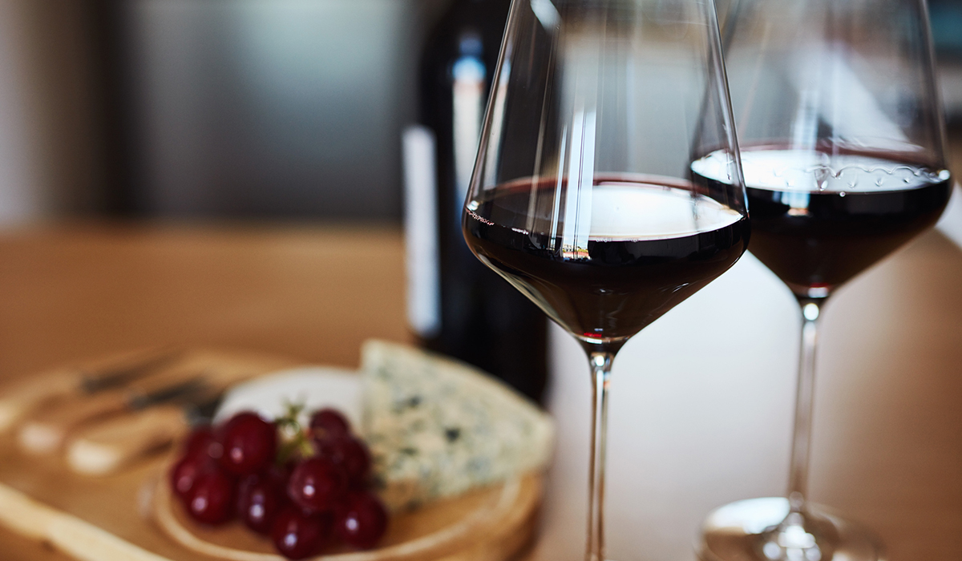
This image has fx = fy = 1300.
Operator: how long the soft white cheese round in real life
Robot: 70 millimetres
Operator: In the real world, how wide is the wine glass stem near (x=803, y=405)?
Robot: 7 millimetres
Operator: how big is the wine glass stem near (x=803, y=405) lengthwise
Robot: 93 millimetres
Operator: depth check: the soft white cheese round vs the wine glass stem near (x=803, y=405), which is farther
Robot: the soft white cheese round
